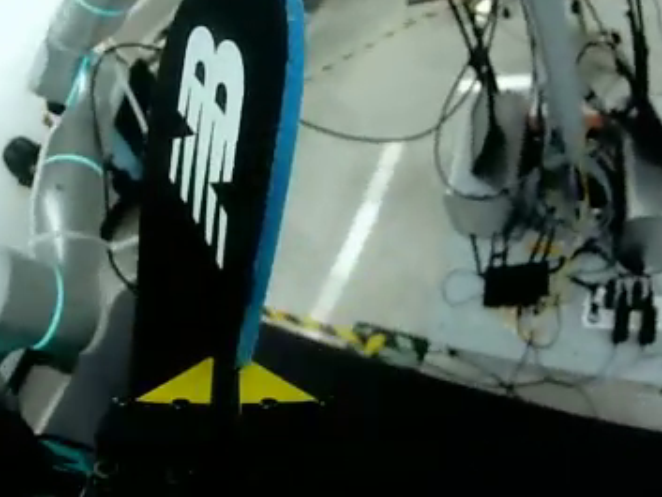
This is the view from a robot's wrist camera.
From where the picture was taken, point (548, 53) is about 24.7 in away.
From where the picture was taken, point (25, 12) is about 76.1 in away.
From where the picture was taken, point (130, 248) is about 98.5 in away.
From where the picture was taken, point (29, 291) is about 11.8 in away.
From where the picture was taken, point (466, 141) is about 44.3 in away.
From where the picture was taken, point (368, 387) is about 17.5 in away.
